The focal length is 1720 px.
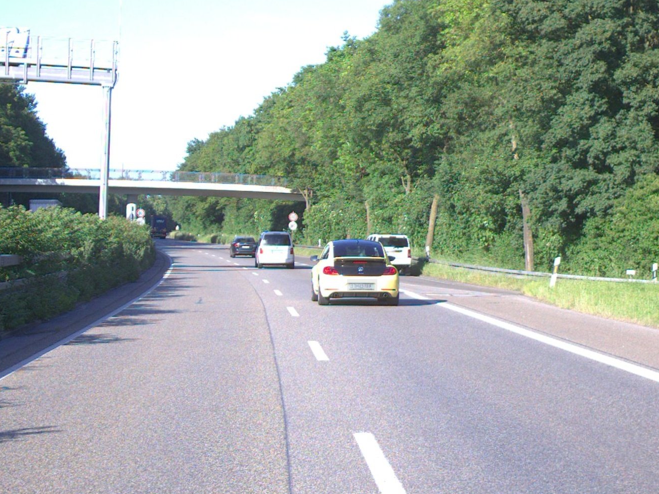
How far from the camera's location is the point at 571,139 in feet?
199

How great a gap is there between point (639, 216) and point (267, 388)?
4361 cm

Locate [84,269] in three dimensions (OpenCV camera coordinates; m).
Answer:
(-5.26, 0.48, 36.96)

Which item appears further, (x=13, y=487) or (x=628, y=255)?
(x=628, y=255)

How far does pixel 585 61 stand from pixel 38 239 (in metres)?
33.4

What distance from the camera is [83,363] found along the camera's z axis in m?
20.2

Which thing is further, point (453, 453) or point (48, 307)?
point (48, 307)

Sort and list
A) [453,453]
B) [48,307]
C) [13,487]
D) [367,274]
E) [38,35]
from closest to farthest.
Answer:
[13,487]
[453,453]
[48,307]
[367,274]
[38,35]

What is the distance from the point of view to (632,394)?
17.1 meters

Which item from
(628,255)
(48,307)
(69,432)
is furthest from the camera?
(628,255)

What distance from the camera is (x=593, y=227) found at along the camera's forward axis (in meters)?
63.8

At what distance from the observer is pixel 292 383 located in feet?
59.2

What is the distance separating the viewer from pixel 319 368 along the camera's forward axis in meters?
19.9

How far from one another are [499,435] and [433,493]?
3242 millimetres

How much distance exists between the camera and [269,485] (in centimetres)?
1061

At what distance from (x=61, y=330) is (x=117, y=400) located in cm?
1166

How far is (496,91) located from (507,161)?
4.19 meters

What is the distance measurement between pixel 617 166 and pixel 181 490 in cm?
5246

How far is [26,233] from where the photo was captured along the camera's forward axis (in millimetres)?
29953

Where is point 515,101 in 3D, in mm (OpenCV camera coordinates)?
(6605, -5140, 61120)

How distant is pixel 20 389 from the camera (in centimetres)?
1689

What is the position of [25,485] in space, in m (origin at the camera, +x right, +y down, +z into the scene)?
(-1.86, 1.45, 10.53)

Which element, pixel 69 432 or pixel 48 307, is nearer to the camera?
pixel 69 432
